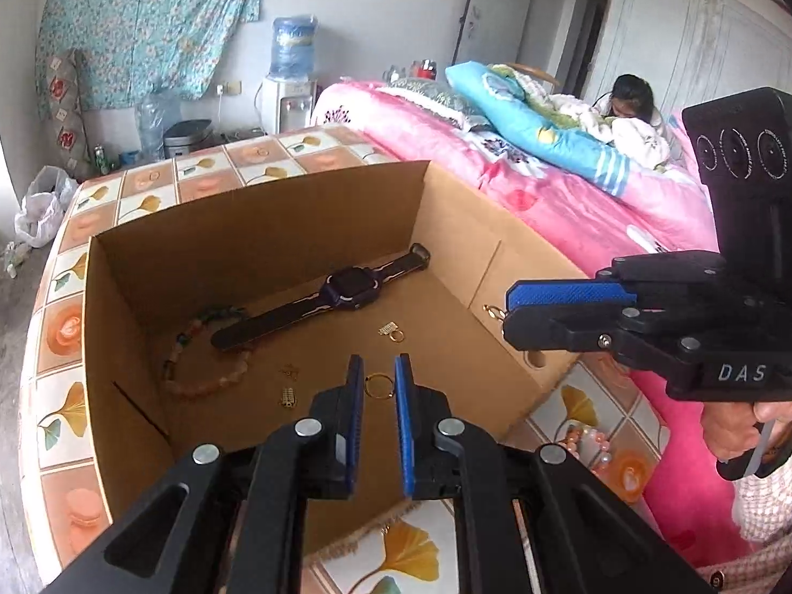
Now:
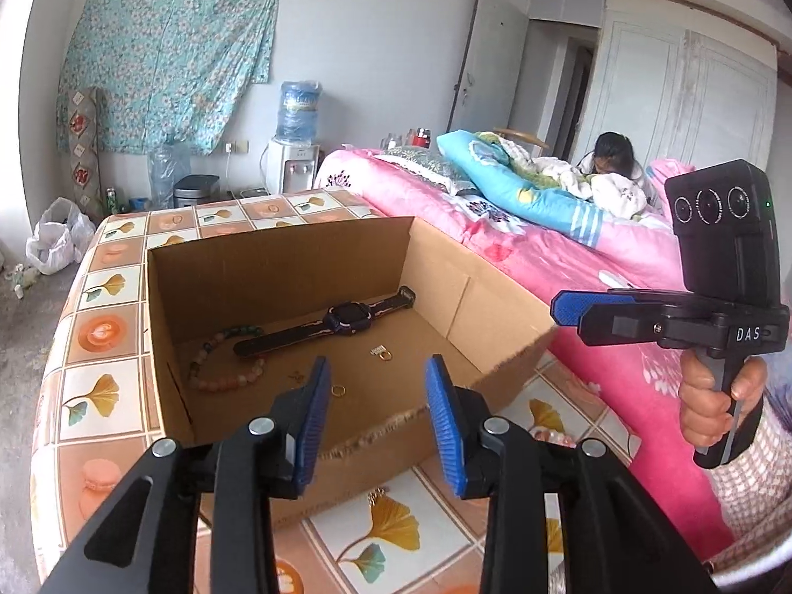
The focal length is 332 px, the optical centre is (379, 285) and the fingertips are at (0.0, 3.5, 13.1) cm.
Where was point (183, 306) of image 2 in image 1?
[150, 290]
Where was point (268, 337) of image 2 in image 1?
[253, 321]
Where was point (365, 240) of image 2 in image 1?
[369, 190]
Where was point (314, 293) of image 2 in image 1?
[308, 259]
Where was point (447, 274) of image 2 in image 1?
[466, 228]
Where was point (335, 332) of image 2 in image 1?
[335, 308]
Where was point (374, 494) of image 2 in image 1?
[387, 521]
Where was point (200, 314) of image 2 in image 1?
[169, 300]
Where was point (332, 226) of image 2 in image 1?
[330, 176]
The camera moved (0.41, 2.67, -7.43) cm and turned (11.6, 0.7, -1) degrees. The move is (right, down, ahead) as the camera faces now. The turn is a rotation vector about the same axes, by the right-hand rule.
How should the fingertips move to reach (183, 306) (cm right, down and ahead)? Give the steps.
Match in image 1: (150, 290)
Lens distortion: large, but it mostly cancels out here
Corrected for the turn = (150, 290) rotated by (-11.6, -0.7, 1) degrees = (138, 354)
Shift in y = 354 - 306 = 48 px
Pixels from centre = 354 - 285 = 69 px
Depth = (focal length * move down - pixels from centre * move ahead) / shift = (332 * 2.67 - 69 * (-7.43)) / 48 = (886.44 - (-512.67)) / 48 = 1399.11 / 48 = 29.1 cm
Right of the camera ~ -19.7 cm
Down from the camera ~ 2.2 cm
From the fingertips = (right, down, depth) - fingertips = (-19.7, 2.2, 29.1) - (0.0, 3.5, 13.1) = (-19.7, -1.3, 16.0) cm
Between the fingers? no
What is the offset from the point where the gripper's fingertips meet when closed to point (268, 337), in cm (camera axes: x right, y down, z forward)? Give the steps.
Match in image 1: (253, 321)
Lens distortion: small
Corrected for the turn = (253, 321) rotated by (-11.6, -0.7, 1) degrees = (241, 389)
Shift in y = 389 - 337 = 52 px
Pixels from centre = 389 - 285 = 104 px
Depth = (focal length * move down - pixels from centre * move ahead) / shift = (332 * 2.67 - 104 * (-7.43)) / 52 = (886.44 - (-772.72)) / 52 = 1659.16 / 52 = 31.9 cm
Right of the camera ~ -11.3 cm
Down from the camera ~ 5.3 cm
From the fingertips = (right, down, depth) - fingertips = (-11.3, 5.3, 31.9) - (0.0, 3.5, 13.1) = (-11.3, 1.8, 18.8) cm
Between the fingers? no
